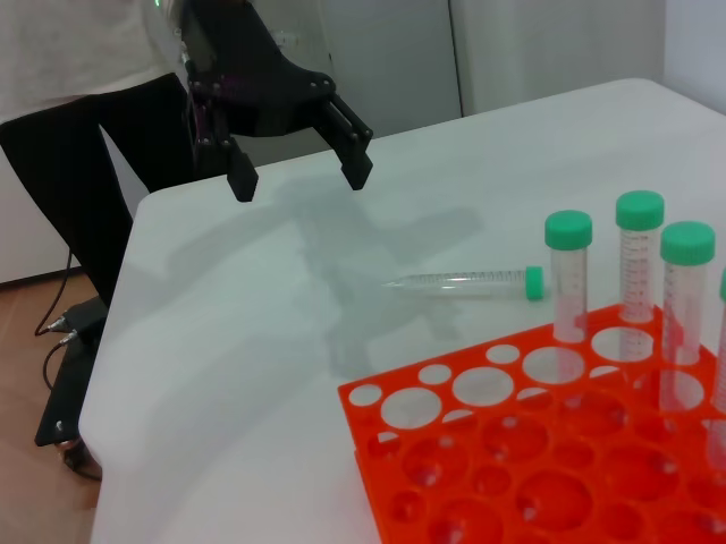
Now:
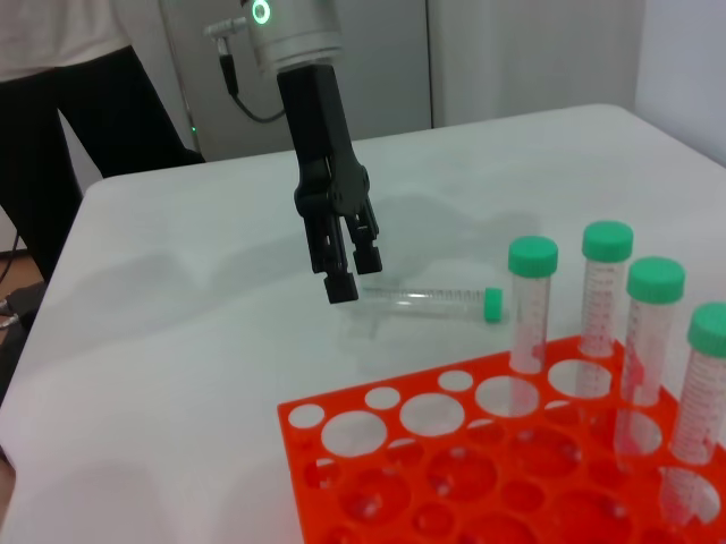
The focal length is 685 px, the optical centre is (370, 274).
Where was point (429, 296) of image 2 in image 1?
[471, 278]
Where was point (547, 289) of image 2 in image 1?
[584, 261]
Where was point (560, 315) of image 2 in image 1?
[599, 286]
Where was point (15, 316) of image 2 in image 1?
[73, 332]
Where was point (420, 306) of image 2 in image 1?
[463, 289]
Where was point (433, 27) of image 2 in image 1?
[456, 16]
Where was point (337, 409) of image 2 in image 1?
[393, 387]
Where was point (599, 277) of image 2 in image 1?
[634, 245]
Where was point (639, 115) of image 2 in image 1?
[669, 85]
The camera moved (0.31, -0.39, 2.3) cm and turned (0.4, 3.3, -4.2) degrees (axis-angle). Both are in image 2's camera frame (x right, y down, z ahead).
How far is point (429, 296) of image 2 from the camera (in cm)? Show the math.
In image 1: (471, 278)
Lens distortion: small
With the camera's turn undone = (471, 278) rotated by (-0.4, -3.3, 4.2) degrees = (430, 289)
Shift in y = 289 - 296 = -7 px, too small to triangulate
Depth: about 53.7 cm
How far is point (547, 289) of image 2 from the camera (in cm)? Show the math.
In image 1: (584, 261)
Lens distortion: small
With the camera's turn undone = (584, 261) rotated by (-0.4, -3.3, 4.2) degrees = (542, 280)
Shift in y = 280 - 289 = -9 px, too small to triangulate
Depth: about 31.3 cm
